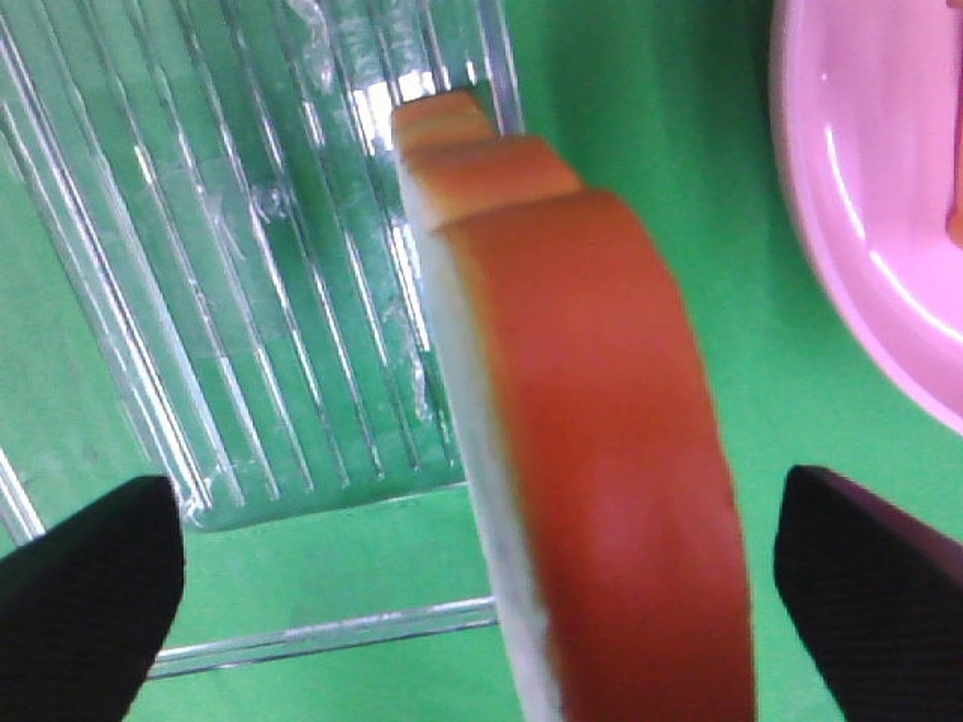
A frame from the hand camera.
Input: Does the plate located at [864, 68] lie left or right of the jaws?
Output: The plate located at [864, 68]? right.
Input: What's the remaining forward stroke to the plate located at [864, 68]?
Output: 0.077 meters.
